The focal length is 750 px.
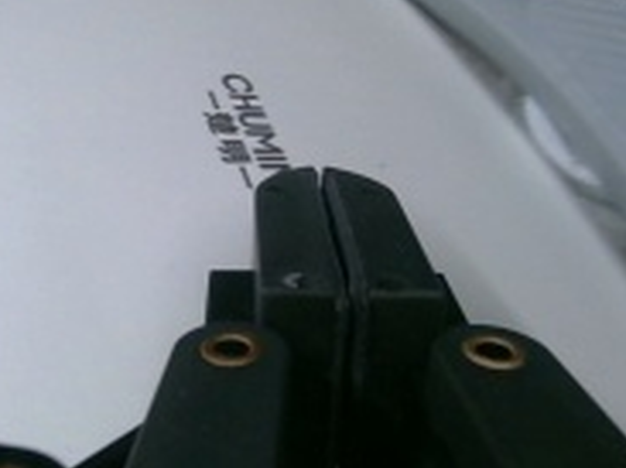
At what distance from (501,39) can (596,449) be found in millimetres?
135

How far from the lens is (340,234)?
92mm

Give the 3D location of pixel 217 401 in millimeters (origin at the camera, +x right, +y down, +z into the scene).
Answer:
(-8, 14, 64)

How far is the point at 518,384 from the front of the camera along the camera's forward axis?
0.07m

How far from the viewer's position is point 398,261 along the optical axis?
8.3cm

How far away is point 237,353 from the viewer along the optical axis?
73 millimetres

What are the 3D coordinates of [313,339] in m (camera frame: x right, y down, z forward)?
(0.000, 0.011, 0.079)

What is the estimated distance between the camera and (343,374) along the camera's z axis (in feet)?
0.27

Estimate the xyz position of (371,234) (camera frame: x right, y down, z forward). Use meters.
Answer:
(0.007, 0.000, 0.088)

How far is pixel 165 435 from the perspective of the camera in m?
0.06

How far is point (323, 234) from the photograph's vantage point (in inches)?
3.56

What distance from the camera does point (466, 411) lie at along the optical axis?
6.6cm

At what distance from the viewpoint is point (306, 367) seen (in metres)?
0.08
